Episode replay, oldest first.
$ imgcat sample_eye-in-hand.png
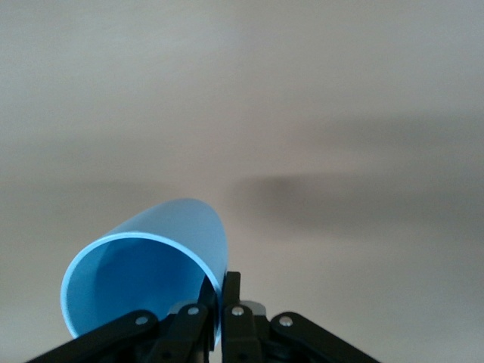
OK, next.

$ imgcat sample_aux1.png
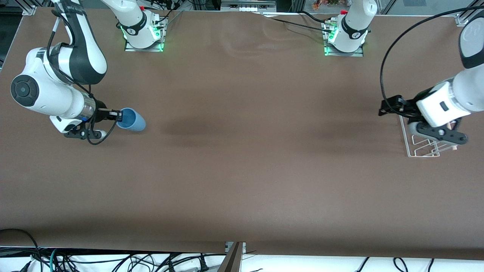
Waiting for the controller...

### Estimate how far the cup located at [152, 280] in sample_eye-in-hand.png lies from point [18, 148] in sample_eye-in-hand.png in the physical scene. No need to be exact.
Just about 0.31 m.

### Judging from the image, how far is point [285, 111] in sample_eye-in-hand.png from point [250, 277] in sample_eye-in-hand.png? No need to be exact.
The distance is about 0.22 m.

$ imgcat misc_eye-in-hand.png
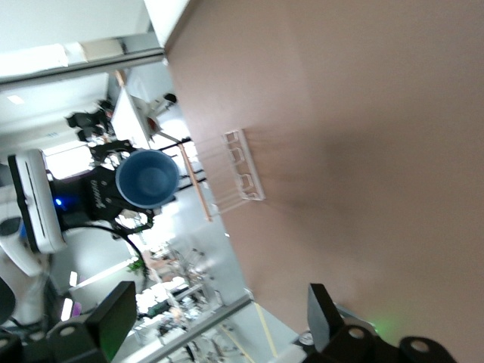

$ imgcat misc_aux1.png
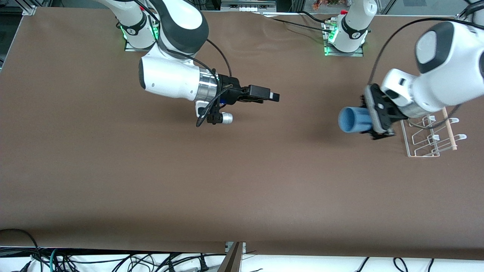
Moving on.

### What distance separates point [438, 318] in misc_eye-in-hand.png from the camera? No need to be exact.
0.53 m from the camera.

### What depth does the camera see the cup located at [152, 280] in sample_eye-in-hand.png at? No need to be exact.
0.20 m.

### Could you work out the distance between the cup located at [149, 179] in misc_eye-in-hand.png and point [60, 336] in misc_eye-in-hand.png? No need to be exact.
That's roughly 0.27 m.

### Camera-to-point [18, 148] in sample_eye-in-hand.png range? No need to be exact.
Somewhere near 0.37 m.

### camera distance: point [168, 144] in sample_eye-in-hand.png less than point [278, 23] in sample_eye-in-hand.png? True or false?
false

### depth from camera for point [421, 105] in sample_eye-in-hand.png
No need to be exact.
Its depth is about 0.30 m.

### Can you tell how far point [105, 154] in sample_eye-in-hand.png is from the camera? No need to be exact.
It's roughly 0.36 m from the lens.

